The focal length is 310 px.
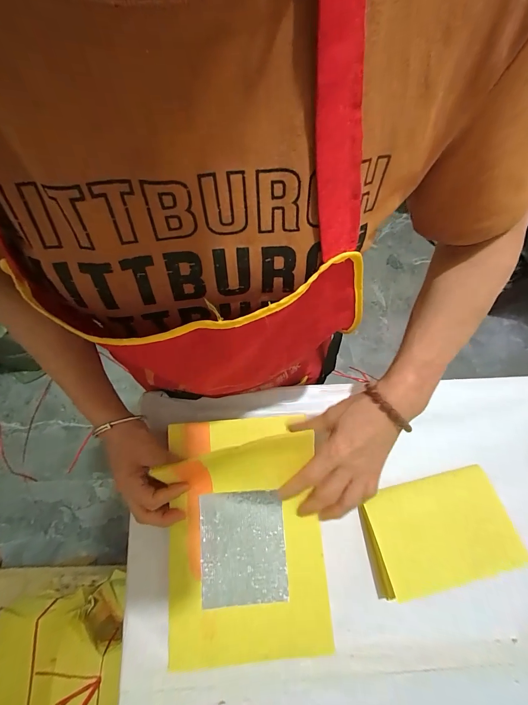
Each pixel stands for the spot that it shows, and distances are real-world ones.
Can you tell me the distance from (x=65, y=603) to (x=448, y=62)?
1.373m

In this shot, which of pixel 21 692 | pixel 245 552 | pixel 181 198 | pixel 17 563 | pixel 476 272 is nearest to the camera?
pixel 181 198

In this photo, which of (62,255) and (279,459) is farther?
(279,459)

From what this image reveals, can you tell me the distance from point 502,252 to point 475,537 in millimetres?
308

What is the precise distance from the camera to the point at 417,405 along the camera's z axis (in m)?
0.296

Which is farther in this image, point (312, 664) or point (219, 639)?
point (312, 664)

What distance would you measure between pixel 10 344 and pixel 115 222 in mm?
1219

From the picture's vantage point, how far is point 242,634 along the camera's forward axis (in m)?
0.307

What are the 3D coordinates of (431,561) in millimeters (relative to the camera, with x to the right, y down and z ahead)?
(185, 230, 347)

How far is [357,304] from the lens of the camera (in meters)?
0.239

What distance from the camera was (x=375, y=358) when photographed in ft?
4.666

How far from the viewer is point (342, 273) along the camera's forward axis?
205 millimetres

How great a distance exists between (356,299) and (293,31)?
0.500 feet

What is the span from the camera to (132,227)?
159mm

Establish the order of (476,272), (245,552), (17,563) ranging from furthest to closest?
(17,563), (245,552), (476,272)

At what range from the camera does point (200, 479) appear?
0.341 meters

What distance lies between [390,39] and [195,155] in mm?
92

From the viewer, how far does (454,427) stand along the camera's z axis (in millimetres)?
541

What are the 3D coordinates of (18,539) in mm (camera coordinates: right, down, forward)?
(-890, 678, 1137)

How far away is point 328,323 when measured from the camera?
0.842 ft

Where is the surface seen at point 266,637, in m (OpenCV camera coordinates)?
(0.002, 0.278, 0.306)

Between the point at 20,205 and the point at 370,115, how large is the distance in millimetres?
169
